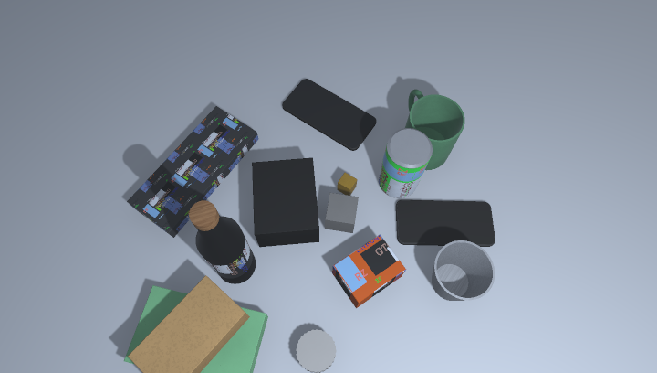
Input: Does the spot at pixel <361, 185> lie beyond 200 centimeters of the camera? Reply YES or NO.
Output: NO
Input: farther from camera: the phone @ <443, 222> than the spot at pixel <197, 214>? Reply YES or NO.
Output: YES
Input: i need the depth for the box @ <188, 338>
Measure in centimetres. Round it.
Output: 61 centimeters
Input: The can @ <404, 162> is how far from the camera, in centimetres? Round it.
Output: 67 centimeters
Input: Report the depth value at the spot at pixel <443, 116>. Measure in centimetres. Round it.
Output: 78 centimeters
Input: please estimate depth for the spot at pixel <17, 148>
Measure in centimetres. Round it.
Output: 81 centimeters
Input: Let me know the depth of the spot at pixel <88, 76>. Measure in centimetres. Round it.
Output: 87 centimeters
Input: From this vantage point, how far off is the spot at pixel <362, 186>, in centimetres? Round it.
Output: 79 centimeters
